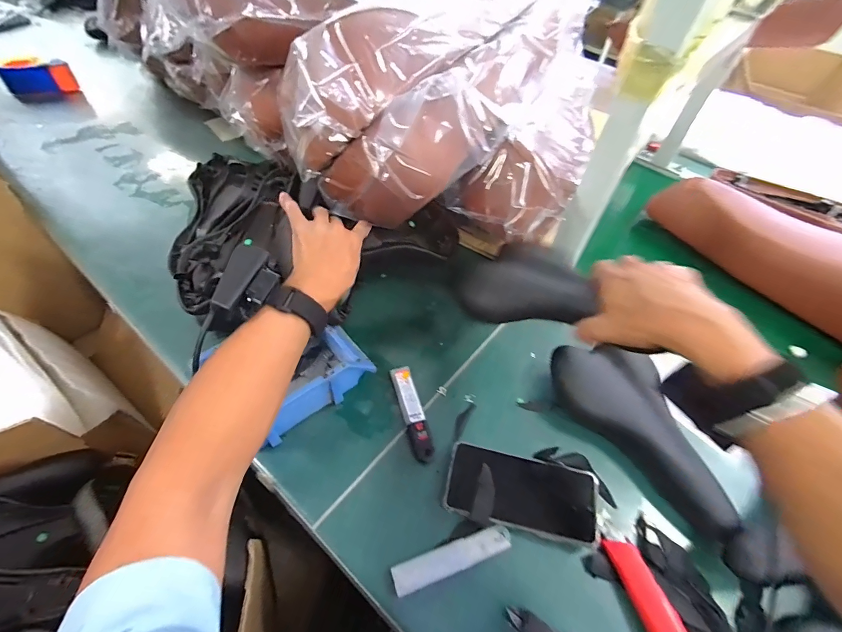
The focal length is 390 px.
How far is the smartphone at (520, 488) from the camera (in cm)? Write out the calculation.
Edges: (448, 474), (597, 510)
Real size parallel to the image plane ≈ 17.5 cm
Size in the image = √((597 - 448)² + (510 - 474)²) = 153 px
Distance from the camera = focal length · real size / size in the image = 390 · 17.5 / 153 = 44.6 cm
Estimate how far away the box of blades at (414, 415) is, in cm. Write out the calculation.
Edges: (399, 368), (427, 463)
Real size parallel to the image plane ≈ 12.6 cm
Size in the image = √((427 - 399)² + (463 - 368)²) = 99 px
Distance from the camera = focal length · real size / size in the image = 390 · 12.6 / 99 = 49.6 cm
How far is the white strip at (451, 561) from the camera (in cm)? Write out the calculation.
Edges: (393, 583), (509, 534)
Real size parallel to the image plane ≈ 13.1 cm
Size in the image = √((509 - 393)² + (583 - 534)²) = 126 px
Distance from the camera = focal length · real size / size in the image = 390 · 13.1 / 126 = 40.5 cm
